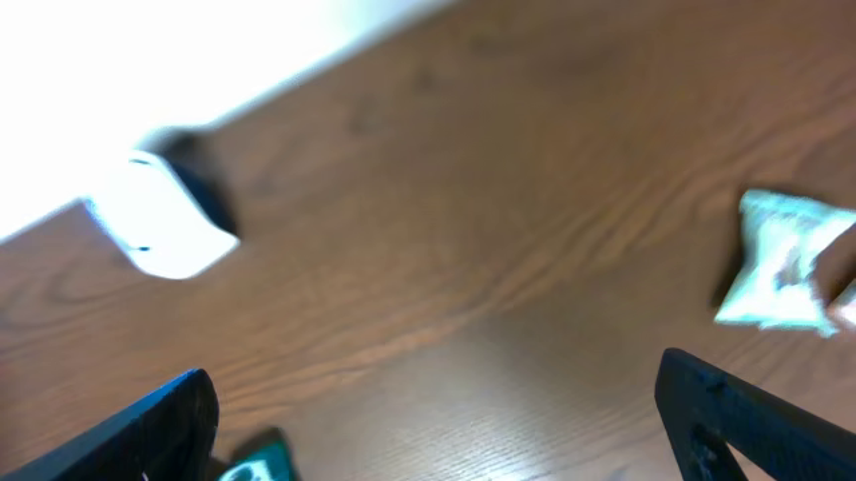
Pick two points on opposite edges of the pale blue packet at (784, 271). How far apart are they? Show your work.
Actual span ≈ 13.3 cm
Edges: (775, 327), (797, 197)
Span in the image = √((797 − 775)² + (327 − 197)²) = 132 px
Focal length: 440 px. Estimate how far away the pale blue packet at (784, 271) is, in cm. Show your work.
Depth = focal length × actual span ÷ span in the image = 440 × 13.3 ÷ 132 = 44.3 cm
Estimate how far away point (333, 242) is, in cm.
51.1
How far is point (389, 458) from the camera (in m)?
0.46
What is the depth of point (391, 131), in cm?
51.9
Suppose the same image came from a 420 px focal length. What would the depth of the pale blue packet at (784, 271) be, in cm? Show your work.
Depth = focal length × actual span ÷ span in the image = 420 × 13.3 ÷ 132 = 42.3 cm
